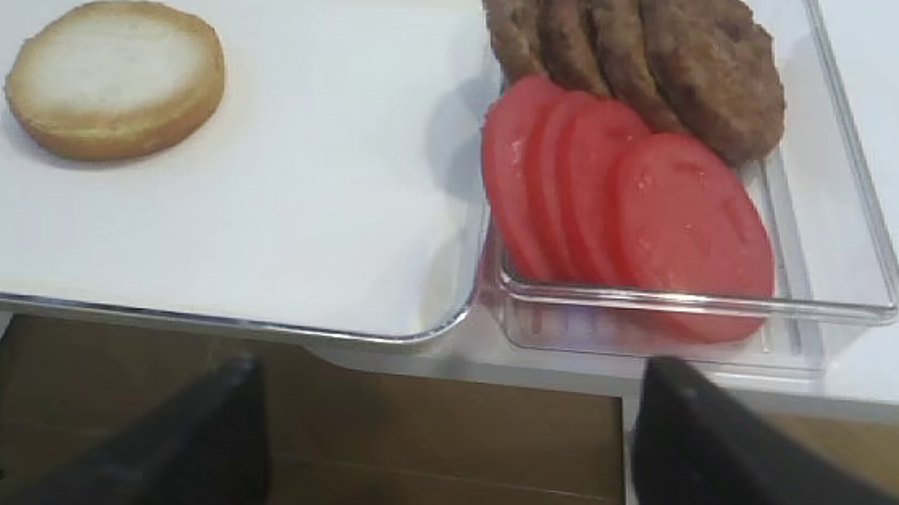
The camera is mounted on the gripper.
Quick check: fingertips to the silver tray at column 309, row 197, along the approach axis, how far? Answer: 22.2 cm
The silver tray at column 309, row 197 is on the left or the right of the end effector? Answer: Left
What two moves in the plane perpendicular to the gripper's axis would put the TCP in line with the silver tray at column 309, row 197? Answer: Left 6.2 cm / down 3.6 cm
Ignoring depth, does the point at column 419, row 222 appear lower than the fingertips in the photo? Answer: No
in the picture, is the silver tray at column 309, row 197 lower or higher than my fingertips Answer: Higher
